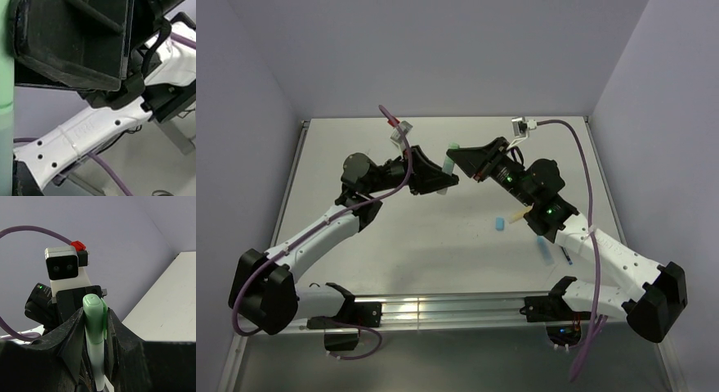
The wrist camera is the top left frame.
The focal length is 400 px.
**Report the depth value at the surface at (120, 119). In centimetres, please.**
~53.9 centimetres

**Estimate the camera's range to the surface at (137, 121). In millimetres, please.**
~539 millimetres

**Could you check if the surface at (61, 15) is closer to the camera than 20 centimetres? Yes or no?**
yes

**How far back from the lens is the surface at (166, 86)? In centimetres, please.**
~53.9 centimetres

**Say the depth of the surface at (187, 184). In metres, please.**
~1.194 metres

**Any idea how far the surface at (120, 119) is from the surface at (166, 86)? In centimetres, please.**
~7.1 centimetres

